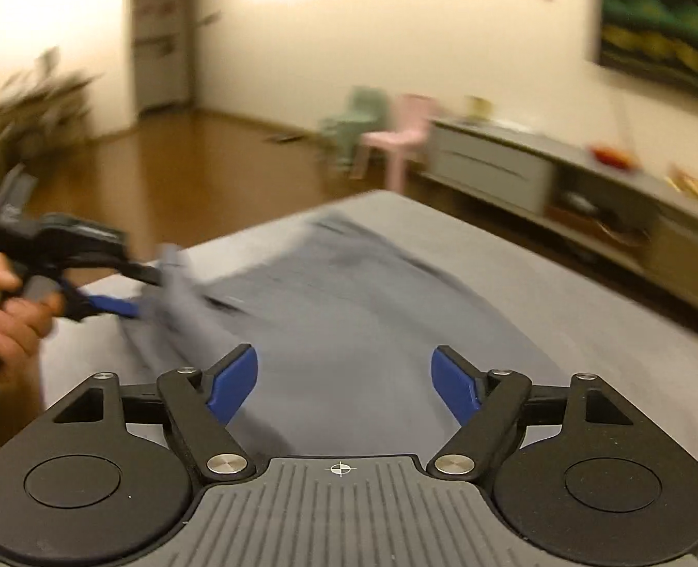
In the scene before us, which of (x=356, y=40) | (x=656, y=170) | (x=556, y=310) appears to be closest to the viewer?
(x=556, y=310)

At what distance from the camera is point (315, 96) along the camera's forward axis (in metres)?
2.803

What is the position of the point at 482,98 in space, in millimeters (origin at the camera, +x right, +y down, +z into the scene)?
(692, -947, 1756)

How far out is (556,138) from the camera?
154.6cm

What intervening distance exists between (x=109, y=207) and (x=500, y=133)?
2.092 m

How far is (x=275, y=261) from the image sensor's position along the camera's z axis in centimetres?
51.0

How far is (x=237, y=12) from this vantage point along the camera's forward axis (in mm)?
3223

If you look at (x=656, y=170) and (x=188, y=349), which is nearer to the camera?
(x=188, y=349)

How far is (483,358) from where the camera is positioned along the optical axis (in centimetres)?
36.1

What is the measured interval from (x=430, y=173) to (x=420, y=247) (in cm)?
136.6

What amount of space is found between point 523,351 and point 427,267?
6.23 inches

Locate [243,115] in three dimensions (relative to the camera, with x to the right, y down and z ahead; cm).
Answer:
(-113.6, -180.0, 376.9)

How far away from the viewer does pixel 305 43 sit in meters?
2.670

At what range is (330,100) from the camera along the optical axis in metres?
2.700

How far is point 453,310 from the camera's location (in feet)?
1.342

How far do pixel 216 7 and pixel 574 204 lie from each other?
14.389ft

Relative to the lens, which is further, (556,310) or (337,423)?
(556,310)
